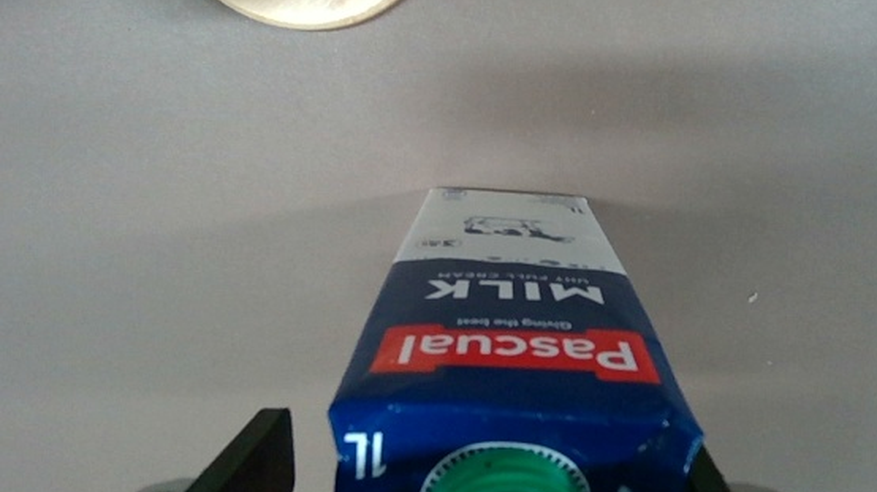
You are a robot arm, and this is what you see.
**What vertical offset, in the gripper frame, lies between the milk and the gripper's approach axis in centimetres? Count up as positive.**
+3.0

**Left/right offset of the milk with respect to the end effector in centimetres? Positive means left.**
-1.0

